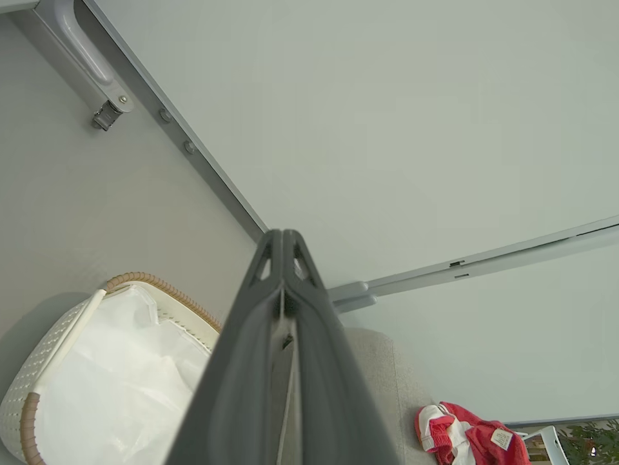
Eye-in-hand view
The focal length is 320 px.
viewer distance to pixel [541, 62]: 0.537 m.
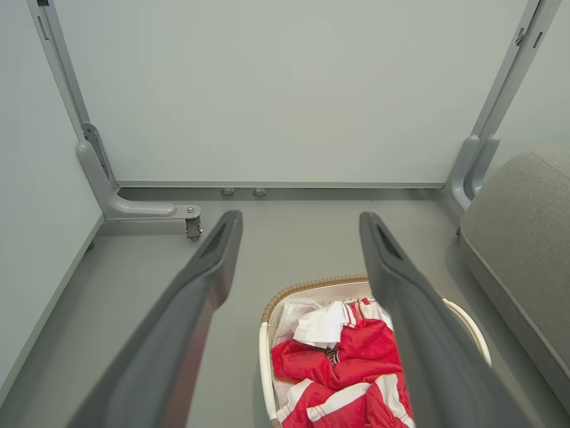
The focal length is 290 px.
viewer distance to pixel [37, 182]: 0.446 m.
